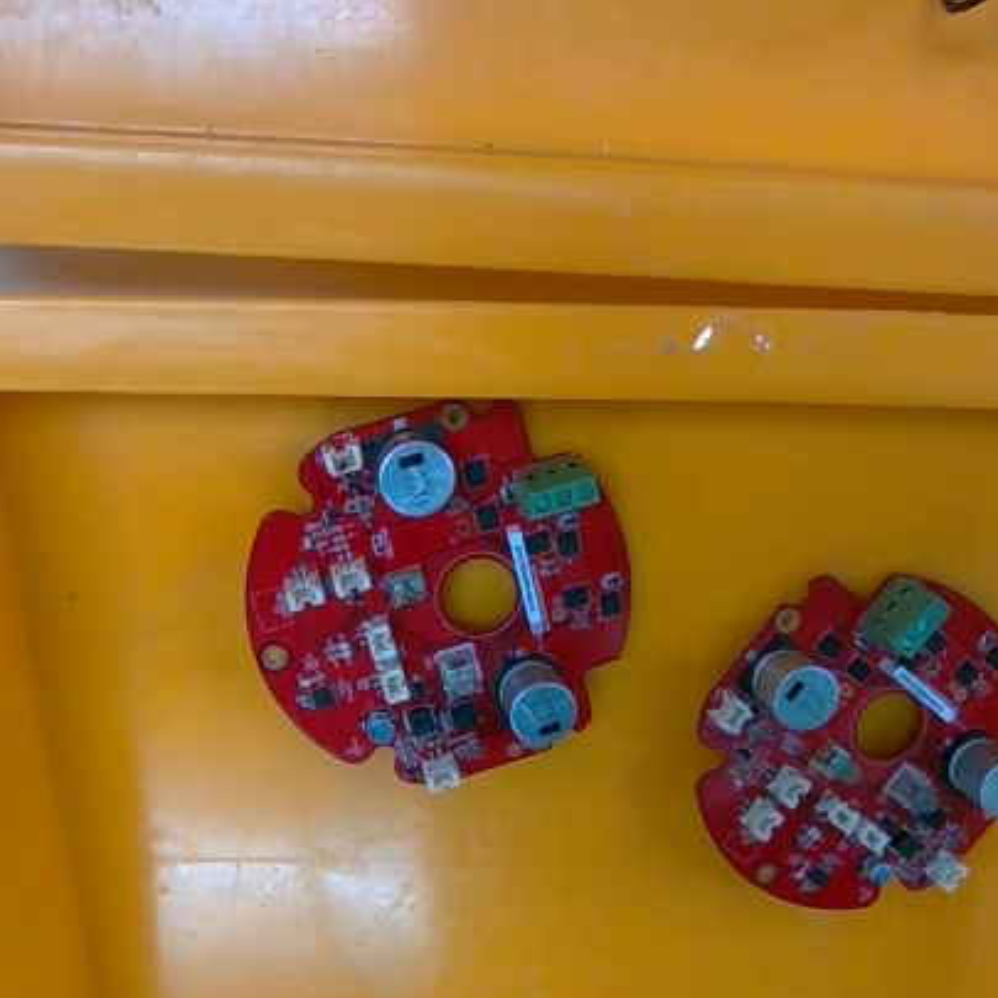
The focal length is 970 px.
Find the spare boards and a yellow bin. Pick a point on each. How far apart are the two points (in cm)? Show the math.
Spare boards: at (437, 595), depth ≈ 22.9 cm
Yellow bin: at (67, 728), depth ≈ 24.9 cm
Gap in the image plane ≈ 10.2 cm
Depth gap = 24.9 − 22.9 = 2.0 cm
Distance = √(gap in the image plane² + depth gap²) = √(10.2² + 2.0²) = 10.4 cm
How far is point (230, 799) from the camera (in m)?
0.258
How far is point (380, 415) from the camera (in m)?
0.219
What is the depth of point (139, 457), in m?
0.222
